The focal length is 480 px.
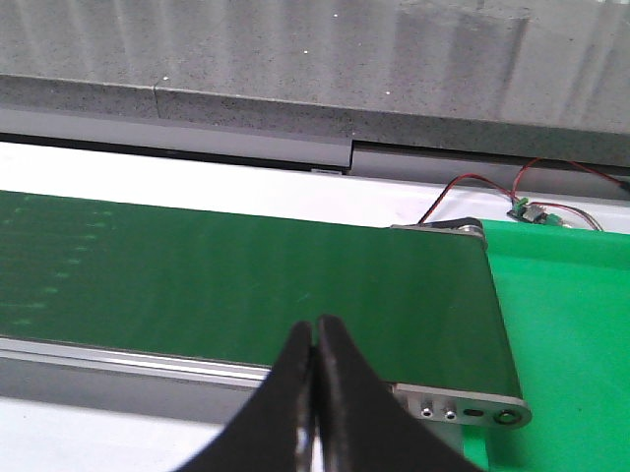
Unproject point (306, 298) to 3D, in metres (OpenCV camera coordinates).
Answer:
(-0.004, 0.052, 0.341)

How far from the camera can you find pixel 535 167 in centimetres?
55.7

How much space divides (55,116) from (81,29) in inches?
7.00

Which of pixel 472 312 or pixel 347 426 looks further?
pixel 472 312

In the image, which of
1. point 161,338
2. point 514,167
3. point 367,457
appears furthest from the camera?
point 514,167

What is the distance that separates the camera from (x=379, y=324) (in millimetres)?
325

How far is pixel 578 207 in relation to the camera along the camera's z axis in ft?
1.801

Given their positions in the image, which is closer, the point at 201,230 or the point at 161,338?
the point at 161,338

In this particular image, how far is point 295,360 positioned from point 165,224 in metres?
0.327

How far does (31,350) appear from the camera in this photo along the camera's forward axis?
30.6 centimetres

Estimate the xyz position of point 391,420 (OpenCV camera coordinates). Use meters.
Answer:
(0.012, 0.029, 0.072)

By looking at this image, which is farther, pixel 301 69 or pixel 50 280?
pixel 301 69

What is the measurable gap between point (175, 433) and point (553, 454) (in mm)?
252

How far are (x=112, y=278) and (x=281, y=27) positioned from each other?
521 millimetres

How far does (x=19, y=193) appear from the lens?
1.384 ft

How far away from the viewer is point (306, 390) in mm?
83

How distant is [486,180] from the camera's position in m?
0.567

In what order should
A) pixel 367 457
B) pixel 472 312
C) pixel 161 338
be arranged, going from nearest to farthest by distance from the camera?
pixel 367 457
pixel 161 338
pixel 472 312

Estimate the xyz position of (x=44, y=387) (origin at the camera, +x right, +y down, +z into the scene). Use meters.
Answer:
(-0.182, 0.111, 0.333)

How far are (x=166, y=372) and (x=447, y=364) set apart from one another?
17.4cm

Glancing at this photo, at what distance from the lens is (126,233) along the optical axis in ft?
1.269

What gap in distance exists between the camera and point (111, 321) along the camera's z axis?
0.318m

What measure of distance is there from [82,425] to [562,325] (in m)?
0.378
